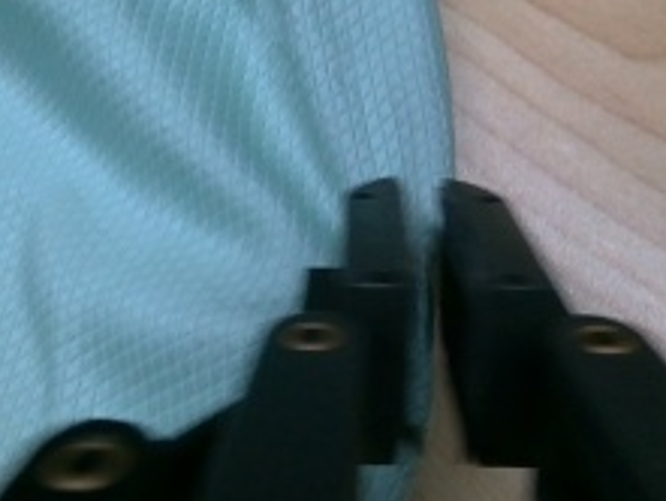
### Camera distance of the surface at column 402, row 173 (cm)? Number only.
11.1

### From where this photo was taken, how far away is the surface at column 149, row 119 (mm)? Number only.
126

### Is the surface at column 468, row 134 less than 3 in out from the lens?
No

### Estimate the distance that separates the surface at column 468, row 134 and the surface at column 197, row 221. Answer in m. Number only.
0.059

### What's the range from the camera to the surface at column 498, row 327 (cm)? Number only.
7.6

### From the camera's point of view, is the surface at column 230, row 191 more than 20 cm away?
No

